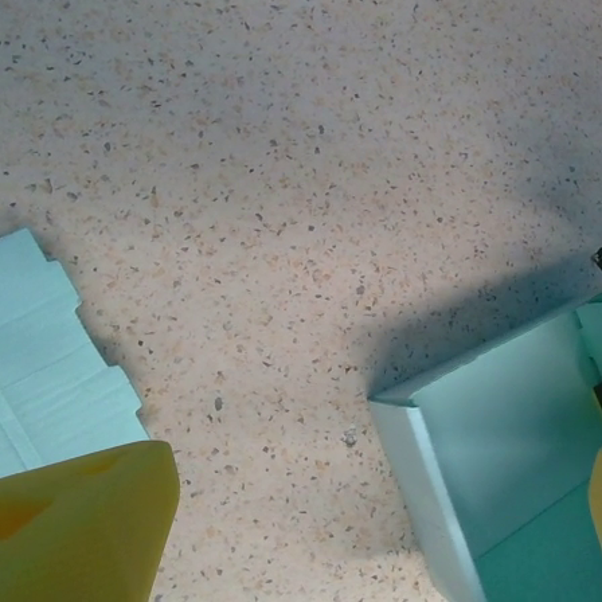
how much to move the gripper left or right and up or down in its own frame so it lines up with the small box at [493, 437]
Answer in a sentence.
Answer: It's 59 mm to the right and 129 mm down.
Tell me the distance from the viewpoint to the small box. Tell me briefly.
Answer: Looks like 278 mm.
